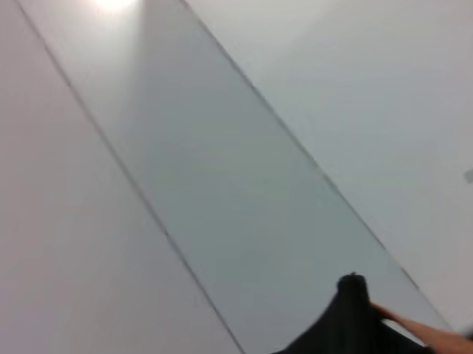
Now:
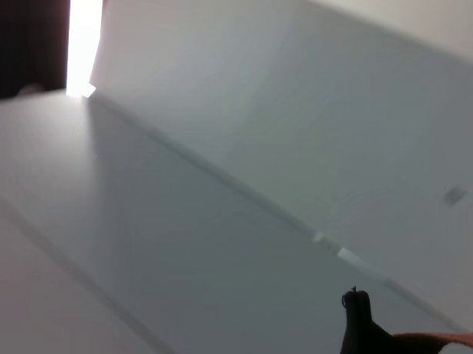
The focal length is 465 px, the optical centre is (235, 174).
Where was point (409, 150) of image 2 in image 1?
[457, 118]
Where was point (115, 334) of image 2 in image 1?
[133, 201]
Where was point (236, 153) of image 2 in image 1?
[281, 74]
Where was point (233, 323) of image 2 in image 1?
[240, 227]
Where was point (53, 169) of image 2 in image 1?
[101, 32]
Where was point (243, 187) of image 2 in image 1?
[277, 110]
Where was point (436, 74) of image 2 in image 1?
out of view
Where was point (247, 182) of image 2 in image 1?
[283, 106]
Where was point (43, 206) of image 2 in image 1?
[86, 63]
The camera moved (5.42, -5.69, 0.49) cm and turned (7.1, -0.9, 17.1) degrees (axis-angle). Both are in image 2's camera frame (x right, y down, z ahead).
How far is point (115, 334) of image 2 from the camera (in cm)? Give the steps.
In image 1: (133, 201)
Lens distortion: small
Corrected for the turn = (133, 201) rotated by (-7.1, 0.9, -17.1) degrees = (160, 287)
Shift in y = 287 − 334 = -47 px
Pixels from centre = 287 − 174 = 113 px
Depth = (focal length × move down − pixels from centre × move ahead) / shift = (465 × (-5.69) − 113 × 0.49) / (-47) = (-2645.85 − 55.37) / (-47) = -2701.22 / (-47) = 57.5 cm
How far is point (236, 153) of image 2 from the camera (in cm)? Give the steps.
In image 1: (281, 74)
Lens distortion: small
Corrected for the turn = (281, 74) rotated by (-7.1, 0.9, -17.1) degrees = (265, 122)
Shift in y = 122 − 153 = -31 px
Pixels from centre = 122 − 174 = -52 px
Depth = (focal length × move down − pixels from centre × move ahead) / shift = (465 × (-5.69) − (-52) × 0.49) / (-31) = (-2645.85 − (-25.48)) / (-31) = -2620.37 / (-31) = 84.5 cm
